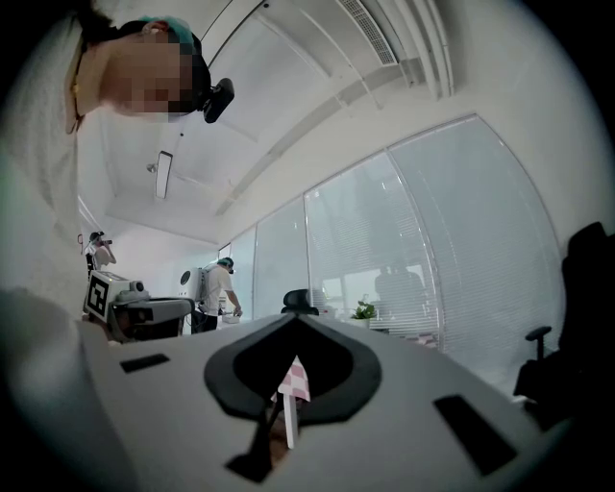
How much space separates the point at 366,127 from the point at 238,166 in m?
2.327

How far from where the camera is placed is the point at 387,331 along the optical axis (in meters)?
0.898

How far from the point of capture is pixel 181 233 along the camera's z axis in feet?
10.288

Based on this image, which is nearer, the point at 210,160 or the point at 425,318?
the point at 425,318

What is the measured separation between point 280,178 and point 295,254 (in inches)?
55.62

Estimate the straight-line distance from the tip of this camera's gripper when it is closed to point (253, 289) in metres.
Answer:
2.286

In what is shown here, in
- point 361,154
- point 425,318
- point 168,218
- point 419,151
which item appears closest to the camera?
point 425,318

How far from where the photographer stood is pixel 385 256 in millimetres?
1056

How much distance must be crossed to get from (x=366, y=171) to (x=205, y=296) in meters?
2.180

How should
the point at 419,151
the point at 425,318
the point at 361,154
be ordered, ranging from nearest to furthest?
the point at 425,318
the point at 419,151
the point at 361,154

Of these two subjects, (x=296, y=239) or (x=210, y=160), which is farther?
(x=210, y=160)

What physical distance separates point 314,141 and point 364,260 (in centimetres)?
188.7

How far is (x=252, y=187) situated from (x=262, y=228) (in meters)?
1.295

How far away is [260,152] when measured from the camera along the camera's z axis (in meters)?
2.307

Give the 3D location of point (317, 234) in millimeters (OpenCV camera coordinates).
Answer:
(160, -109, 1555)

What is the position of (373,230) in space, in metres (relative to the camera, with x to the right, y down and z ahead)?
(0.605, -0.128, 1.166)

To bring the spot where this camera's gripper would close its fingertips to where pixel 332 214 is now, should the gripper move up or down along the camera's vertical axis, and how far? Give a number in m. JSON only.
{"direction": "up", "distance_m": 0.371}

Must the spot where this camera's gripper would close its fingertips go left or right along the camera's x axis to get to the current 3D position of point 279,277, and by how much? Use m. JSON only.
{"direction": "left", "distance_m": 0.296}

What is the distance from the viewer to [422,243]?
885mm

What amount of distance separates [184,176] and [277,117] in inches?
87.60

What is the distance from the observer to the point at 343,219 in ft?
4.527

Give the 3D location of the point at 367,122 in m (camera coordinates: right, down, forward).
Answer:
(0.781, -1.479, 1.353)

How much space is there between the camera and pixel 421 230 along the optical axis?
903mm

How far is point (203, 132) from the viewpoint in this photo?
1.697 meters

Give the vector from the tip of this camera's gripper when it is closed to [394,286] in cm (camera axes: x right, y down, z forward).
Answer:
(69.6, 26.1, 85.5)

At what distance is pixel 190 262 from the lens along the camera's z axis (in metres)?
3.204

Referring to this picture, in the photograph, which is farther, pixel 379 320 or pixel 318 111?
pixel 318 111
